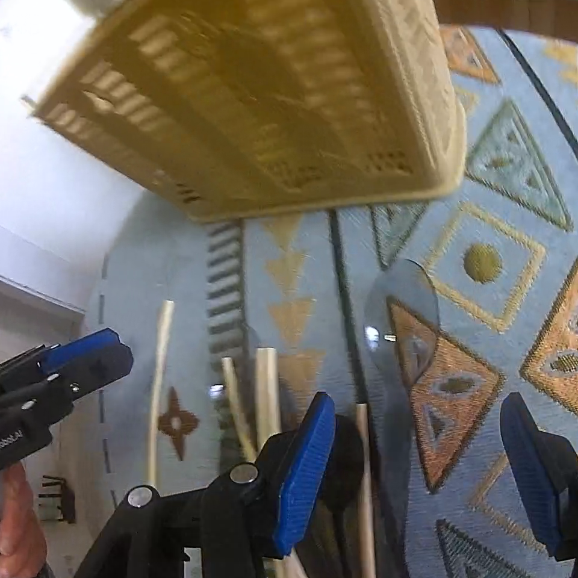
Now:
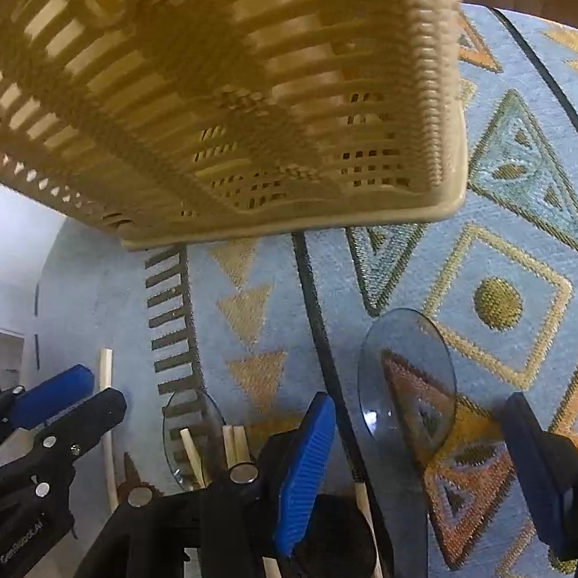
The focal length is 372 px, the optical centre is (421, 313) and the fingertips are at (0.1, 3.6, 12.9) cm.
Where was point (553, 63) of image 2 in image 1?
[546, 75]
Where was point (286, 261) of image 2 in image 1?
[322, 231]
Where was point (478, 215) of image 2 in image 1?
[471, 196]
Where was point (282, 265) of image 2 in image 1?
[318, 234]
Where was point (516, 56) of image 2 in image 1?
[515, 70]
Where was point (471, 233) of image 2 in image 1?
[464, 209]
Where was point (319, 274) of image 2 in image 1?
[346, 240]
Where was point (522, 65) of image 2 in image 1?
[519, 78]
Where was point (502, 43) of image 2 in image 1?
[504, 61]
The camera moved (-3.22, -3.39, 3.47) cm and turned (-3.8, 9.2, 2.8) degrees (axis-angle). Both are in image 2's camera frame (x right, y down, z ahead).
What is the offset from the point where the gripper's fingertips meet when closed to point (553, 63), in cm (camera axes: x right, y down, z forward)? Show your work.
In image 1: (546, 75)
Lens distortion: large, but it has little effect on this depth
Without the rotation = (546, 75) rotated by (3.8, -9.2, -2.8) degrees = (474, 44)
Shift in x = 474 − 553 = -79 px
Pixels from centre = 474 − 421 = 53 px
Depth = (focal length × move right − pixels from centre × move ahead) ÷ shift = (372 × (-3.22) − 53 × 3.47) ÷ (-79) = (-1197.84 − 183.91) ÷ (-79) = -1381.75 ÷ (-79) = 17.5 cm
Right of the camera ≈ 7.9 cm
Down from the camera ≈ -15.0 cm
Offset = (right, down, depth) − fingertips = (7.9, -15.0, 17.5) − (0.1, 3.6, 12.9) = (7.8, -18.6, 4.6) cm
Between the fingers? no
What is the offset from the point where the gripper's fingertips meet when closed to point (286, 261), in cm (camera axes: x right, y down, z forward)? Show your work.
In image 1: (322, 231)
Lens distortion: small
Without the rotation = (322, 231) rotated by (3.8, -9.2, -2.8) degrees = (247, 206)
Shift in y = 206 − 261 = -55 px
Pixels from centre = 206 − 313 = -107 px
Depth = (focal length × move down − pixels from centre × move ahead) ÷ shift = (372 × (-3.39) − (-107) × 3.47) ÷ (-55) = (-1261.08 − (-371.29)) ÷ (-55) = -889.79 ÷ (-55) = 16.2 cm
Right of the camera ≈ -6.2 cm
Down from the camera ≈ -2.4 cm
Offset = (right, down, depth) − fingertips = (-6.2, -2.4, 16.2) − (0.1, 3.6, 12.9) = (-6.3, -6.0, 3.3) cm
Between the fingers? no
